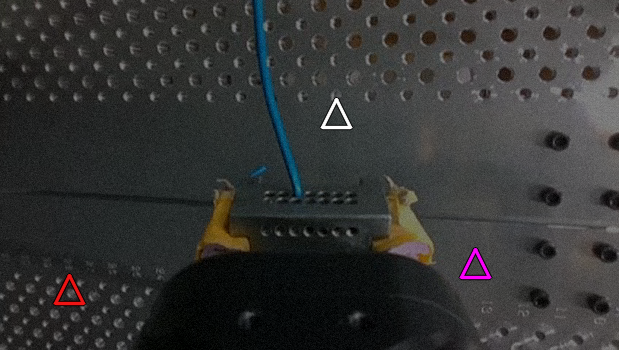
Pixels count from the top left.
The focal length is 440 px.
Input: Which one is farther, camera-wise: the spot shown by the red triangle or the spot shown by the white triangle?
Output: The spot shown by the red triangle
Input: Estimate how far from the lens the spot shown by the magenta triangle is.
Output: 0.268 metres
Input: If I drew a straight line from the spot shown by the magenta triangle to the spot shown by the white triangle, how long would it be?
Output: 0.124 metres
